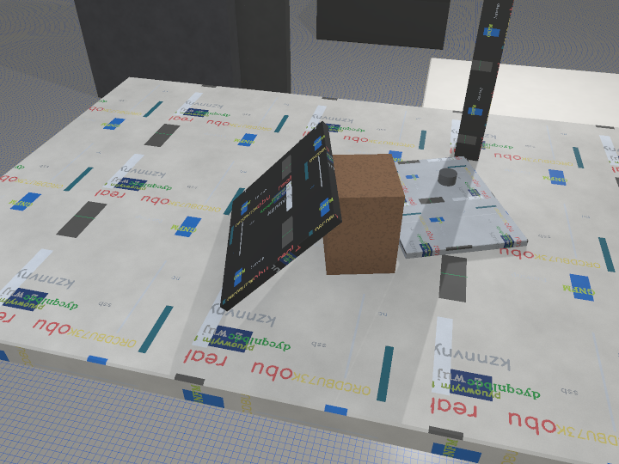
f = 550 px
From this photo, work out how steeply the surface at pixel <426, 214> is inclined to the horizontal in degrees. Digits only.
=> 0
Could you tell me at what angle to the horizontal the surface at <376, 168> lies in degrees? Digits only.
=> 0
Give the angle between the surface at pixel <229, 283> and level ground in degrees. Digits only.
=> 45
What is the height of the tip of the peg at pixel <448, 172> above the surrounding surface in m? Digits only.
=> 0.013
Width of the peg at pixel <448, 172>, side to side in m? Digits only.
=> 0.022
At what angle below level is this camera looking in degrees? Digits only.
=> 38
